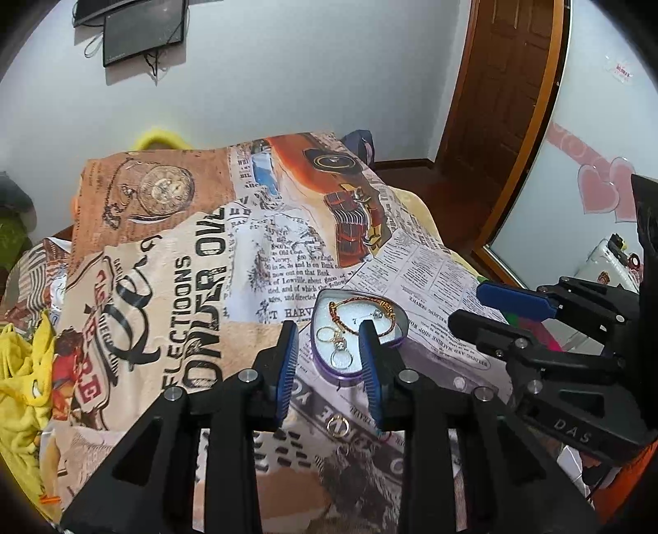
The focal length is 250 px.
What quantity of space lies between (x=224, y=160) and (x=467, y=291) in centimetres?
66.4

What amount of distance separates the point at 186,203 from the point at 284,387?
0.472 meters

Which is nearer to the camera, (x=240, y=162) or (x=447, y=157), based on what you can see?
(x=240, y=162)

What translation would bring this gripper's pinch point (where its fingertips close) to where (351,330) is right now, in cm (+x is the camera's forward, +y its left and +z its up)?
(11.3, -2.1, -3.0)

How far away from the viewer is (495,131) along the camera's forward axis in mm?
1343

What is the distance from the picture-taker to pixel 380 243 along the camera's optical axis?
377mm

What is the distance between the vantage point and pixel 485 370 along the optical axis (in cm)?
21.9

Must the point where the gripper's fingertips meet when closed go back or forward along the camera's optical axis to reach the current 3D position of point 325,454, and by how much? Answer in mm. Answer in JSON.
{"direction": "forward", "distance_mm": 35}

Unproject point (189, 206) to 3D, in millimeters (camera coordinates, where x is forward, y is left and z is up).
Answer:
(430, 274, 114)

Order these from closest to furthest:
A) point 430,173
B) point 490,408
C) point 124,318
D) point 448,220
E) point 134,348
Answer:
point 490,408 < point 134,348 < point 124,318 < point 448,220 < point 430,173

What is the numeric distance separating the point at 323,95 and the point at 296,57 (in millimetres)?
294

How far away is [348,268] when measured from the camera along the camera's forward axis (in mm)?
336

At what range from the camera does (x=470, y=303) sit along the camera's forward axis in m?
0.299

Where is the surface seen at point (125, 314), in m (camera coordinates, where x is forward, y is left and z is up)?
(0.221, 0.242, -0.059)

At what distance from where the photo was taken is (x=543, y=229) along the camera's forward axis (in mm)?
830

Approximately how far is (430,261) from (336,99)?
136.2cm

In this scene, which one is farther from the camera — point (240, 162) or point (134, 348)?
point (240, 162)

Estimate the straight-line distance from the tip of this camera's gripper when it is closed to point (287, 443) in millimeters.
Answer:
120

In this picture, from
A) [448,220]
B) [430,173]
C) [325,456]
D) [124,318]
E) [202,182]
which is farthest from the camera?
[430,173]

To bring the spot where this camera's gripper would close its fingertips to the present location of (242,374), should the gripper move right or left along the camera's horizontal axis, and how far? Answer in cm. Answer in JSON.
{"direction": "left", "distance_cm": 3.0}

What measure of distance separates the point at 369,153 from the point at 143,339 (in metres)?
1.424

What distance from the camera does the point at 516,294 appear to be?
12.7cm

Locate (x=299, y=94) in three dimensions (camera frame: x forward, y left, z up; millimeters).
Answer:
(1158, 168, 946)

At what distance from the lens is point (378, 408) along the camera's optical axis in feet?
0.219

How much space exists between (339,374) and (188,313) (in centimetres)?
17.5

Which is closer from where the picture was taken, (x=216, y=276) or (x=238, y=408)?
(x=238, y=408)

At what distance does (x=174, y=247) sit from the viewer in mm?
284
